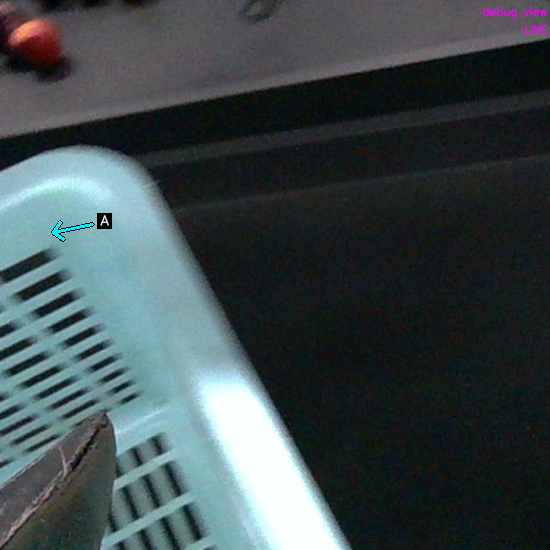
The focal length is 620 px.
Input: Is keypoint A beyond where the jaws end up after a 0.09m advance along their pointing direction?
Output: yes
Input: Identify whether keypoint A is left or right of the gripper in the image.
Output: left
